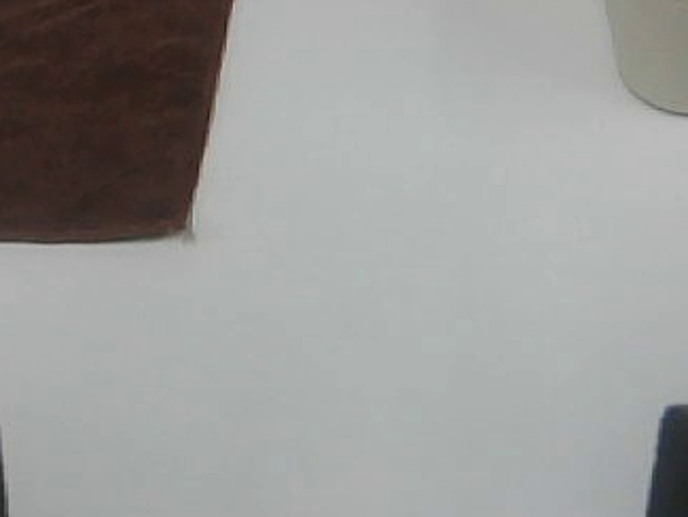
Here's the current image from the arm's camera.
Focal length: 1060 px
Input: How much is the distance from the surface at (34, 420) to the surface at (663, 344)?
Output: 25.1 cm
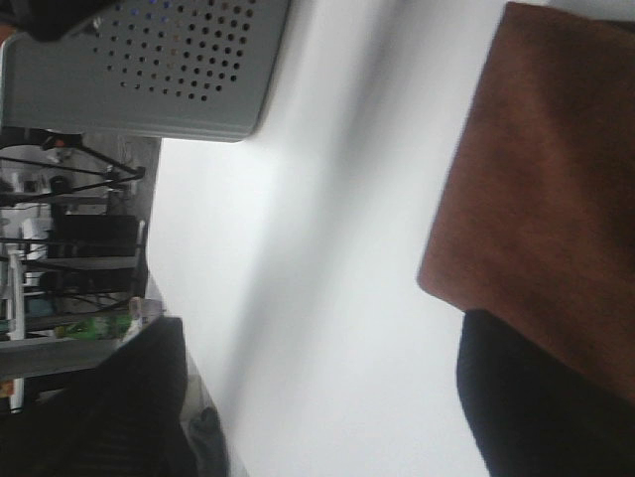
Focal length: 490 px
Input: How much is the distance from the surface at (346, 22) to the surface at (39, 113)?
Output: 21.0 cm
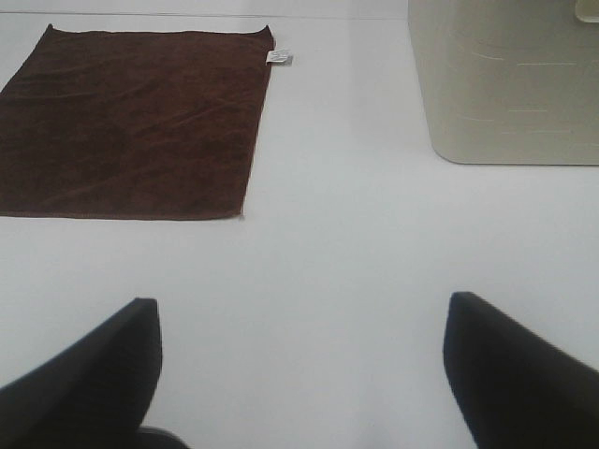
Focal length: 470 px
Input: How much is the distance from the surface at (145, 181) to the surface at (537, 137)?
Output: 41.0 cm
